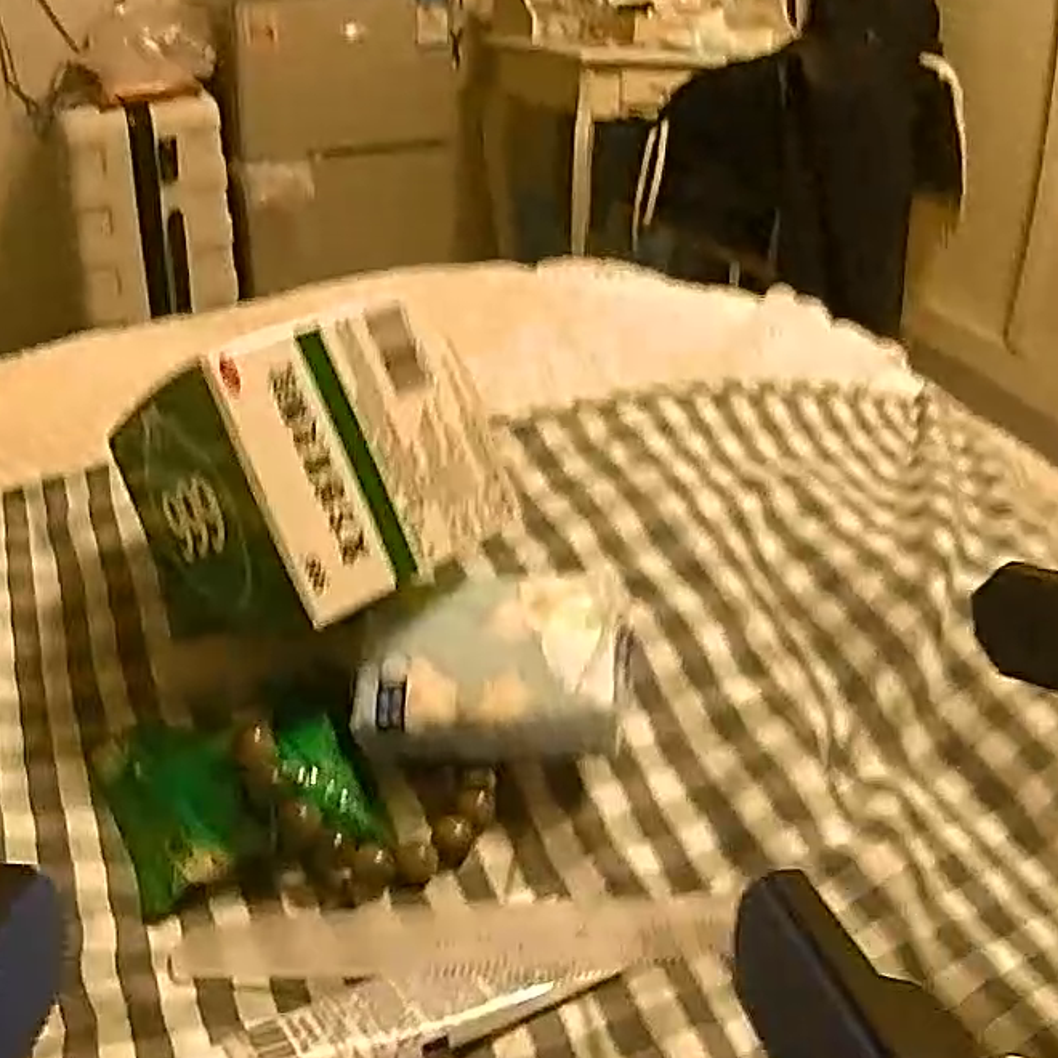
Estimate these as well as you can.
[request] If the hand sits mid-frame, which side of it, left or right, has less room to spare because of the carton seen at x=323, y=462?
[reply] left
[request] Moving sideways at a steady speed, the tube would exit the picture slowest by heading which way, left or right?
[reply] right
